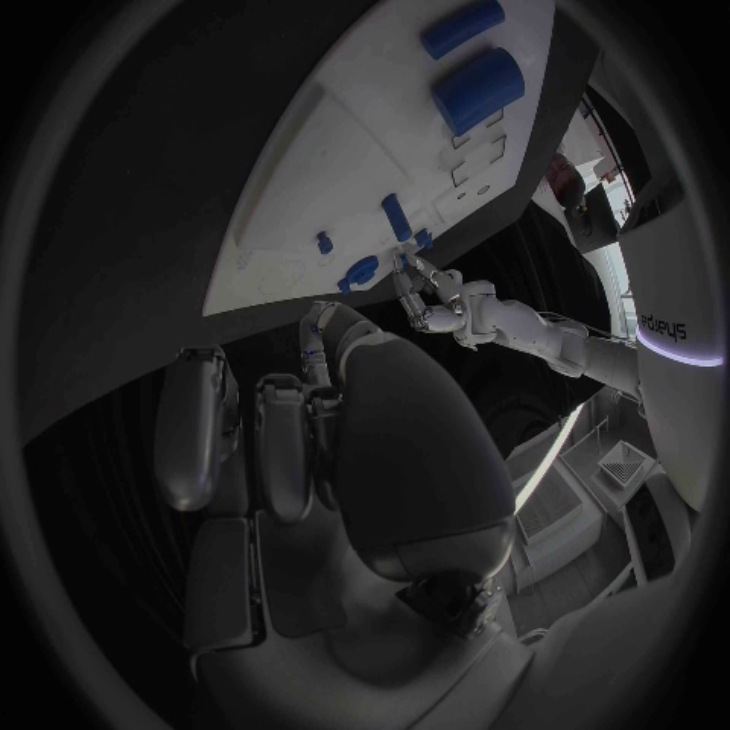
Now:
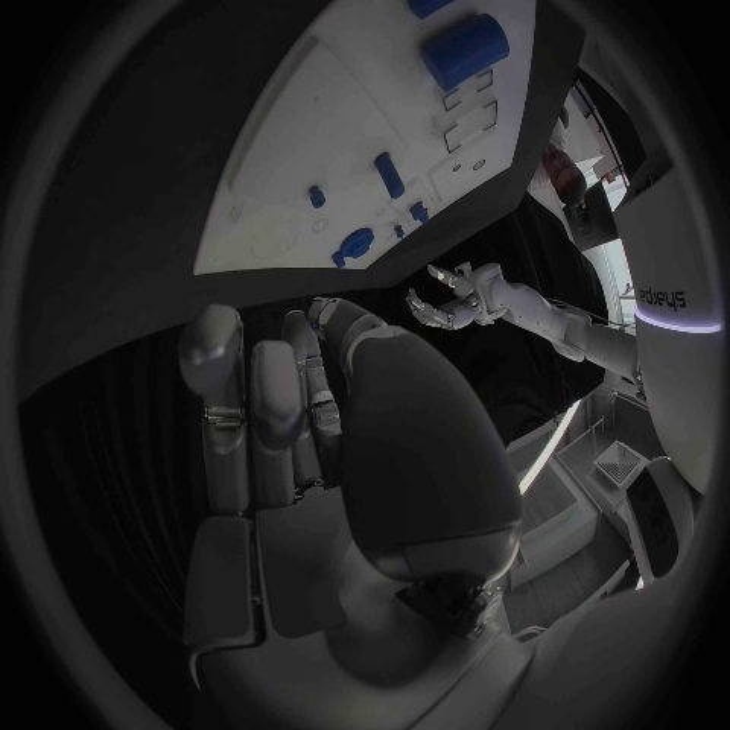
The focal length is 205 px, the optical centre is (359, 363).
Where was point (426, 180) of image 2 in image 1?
[431, 208]
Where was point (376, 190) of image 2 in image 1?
[381, 226]
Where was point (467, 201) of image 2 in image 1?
[470, 220]
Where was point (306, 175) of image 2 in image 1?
[314, 225]
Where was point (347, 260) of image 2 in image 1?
[352, 286]
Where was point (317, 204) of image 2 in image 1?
[325, 251]
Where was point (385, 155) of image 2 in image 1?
[392, 197]
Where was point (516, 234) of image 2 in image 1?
[517, 240]
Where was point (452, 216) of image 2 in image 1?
[455, 234]
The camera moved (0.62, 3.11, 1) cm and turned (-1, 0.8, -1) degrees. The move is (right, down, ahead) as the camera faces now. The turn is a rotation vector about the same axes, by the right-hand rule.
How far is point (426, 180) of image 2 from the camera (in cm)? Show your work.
Same point in image 1: (431, 208)
Lens distortion: too large to triangulate
Depth: about 24.3 cm
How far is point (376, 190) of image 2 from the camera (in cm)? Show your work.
Same point in image 1: (381, 226)
Lens distortion: too large to triangulate
Depth: about 22.1 cm
